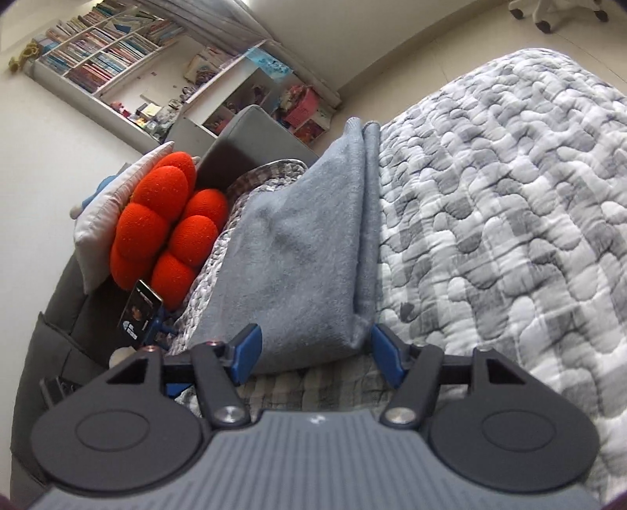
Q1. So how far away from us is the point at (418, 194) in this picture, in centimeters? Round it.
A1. 19 centimeters

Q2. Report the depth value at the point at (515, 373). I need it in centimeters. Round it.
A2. 6 centimeters

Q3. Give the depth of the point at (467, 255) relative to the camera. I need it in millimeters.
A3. 137 millimeters

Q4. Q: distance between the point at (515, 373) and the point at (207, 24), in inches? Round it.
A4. 87 inches

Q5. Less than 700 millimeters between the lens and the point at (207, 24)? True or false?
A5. False

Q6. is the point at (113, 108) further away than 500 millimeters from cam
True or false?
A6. True

